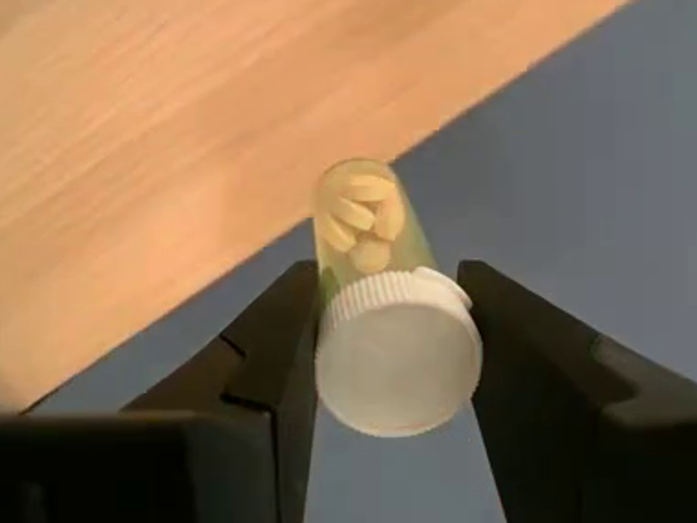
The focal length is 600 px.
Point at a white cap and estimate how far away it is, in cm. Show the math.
Position in the image: (397, 362)
Endpoints: (398, 271), (398, 436)
Span in pixels = 436 − 271 = 165 px
Actual span ≈ 2.5 cm
Distance from the camera = focal length × actual span ÷ span in pixels = 600 × 2.5 ÷ 165 = 9.1 cm
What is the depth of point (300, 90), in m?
0.214
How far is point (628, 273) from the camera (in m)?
0.362
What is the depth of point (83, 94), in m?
0.216
